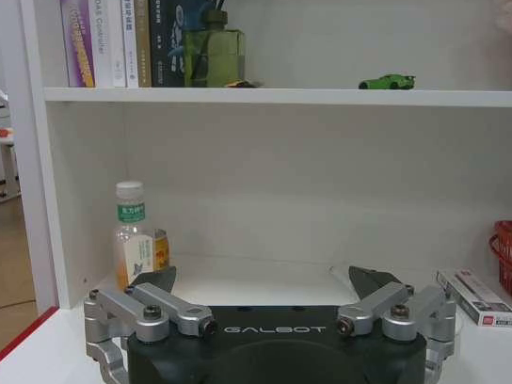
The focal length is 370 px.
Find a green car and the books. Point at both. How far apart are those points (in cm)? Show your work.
Green car: at (386, 83), depth ≈ 54.3 cm
Books: at (139, 19), depth ≈ 51.6 cm
Offset across the image ≈ 36.5 cm
Depth offset = 54.3 - 51.6 = 2.7 cm
Distance = √(offset across the image² + depth offset²) = √(36.5² + 2.7²) = 36.6 cm
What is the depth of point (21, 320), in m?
1.820
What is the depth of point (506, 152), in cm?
66.0
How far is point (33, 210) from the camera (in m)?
0.836
